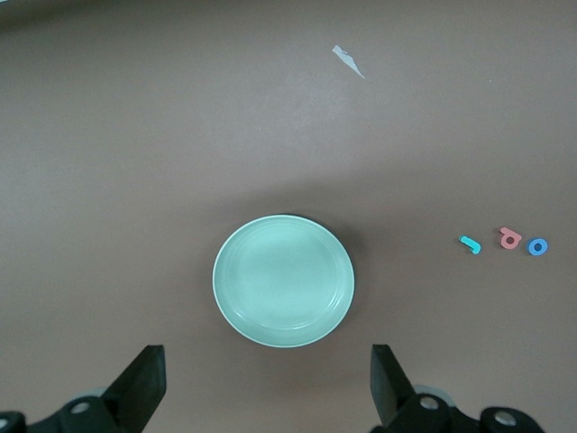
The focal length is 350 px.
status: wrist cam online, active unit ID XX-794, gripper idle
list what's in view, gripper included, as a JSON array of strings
["round mint-green plate", "small teal piece", "small pink-red piece", "small blue ring-shaped piece", "thin pale scrap", "two black gripper fingers"]
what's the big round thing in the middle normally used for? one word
Eating
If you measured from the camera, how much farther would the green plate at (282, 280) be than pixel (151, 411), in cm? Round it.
37
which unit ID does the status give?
The active unit ID is XX-794.
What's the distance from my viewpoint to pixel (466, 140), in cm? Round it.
46
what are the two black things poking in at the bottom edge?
the gripper's fingers
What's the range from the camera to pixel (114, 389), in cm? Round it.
12
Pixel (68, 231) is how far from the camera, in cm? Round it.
51
